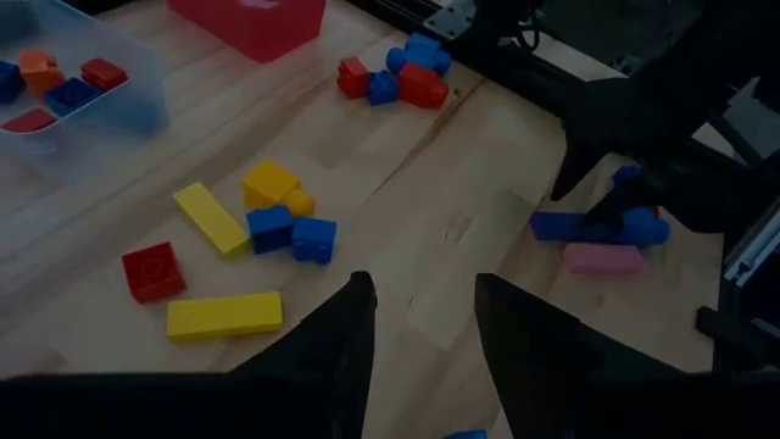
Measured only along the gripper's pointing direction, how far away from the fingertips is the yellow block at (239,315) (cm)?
13.8 centimetres.
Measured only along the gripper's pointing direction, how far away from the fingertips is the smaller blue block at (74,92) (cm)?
26.3 centimetres.
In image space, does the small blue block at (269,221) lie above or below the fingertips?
Above.
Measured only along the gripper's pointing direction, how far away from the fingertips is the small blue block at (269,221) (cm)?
18.7 centimetres.
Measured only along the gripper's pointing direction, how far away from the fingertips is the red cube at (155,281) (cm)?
14.3 centimetres.
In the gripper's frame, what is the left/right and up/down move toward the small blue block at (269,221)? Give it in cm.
10.5 centimetres to the left and 4.6 centimetres down.
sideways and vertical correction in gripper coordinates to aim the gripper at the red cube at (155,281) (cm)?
17.5 centimetres to the left and 7.5 centimetres down.
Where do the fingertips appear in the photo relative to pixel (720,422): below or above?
Above.
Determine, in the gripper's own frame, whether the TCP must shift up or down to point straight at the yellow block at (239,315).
Down.
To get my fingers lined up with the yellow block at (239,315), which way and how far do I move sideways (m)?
0.117 metres to the left.
